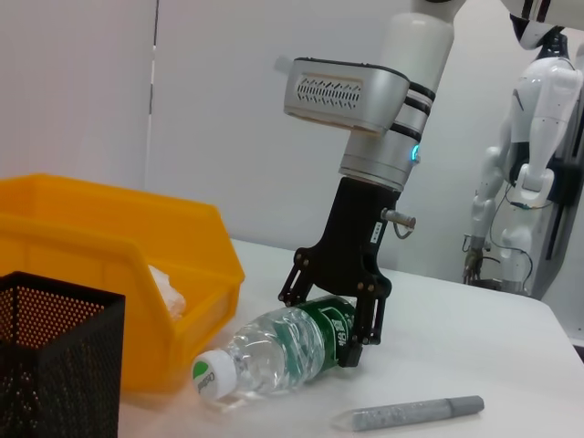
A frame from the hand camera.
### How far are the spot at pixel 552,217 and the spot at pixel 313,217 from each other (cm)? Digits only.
132.4

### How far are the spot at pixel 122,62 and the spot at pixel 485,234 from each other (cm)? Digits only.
178.1

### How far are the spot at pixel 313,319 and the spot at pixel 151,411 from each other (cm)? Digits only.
13.5

